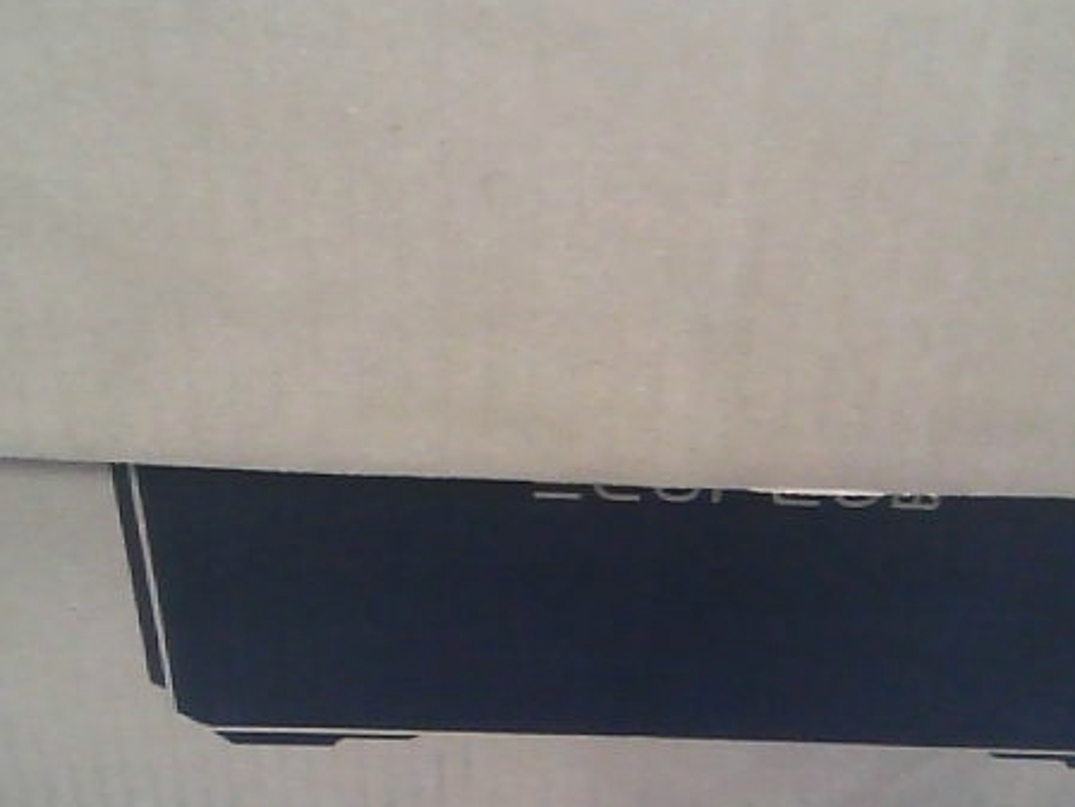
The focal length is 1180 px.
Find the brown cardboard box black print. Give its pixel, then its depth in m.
(288, 477), 0.240 m
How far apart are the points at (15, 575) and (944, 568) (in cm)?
19.8
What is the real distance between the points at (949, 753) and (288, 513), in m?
0.16
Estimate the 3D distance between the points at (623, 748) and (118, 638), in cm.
11.7
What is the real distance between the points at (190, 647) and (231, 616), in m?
0.01
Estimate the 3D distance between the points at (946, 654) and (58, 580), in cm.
19.4
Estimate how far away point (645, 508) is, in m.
0.24
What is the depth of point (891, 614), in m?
0.26
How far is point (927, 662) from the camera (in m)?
0.26
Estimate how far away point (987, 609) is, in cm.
25.7
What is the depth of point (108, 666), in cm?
26.3
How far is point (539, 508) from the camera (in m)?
0.24
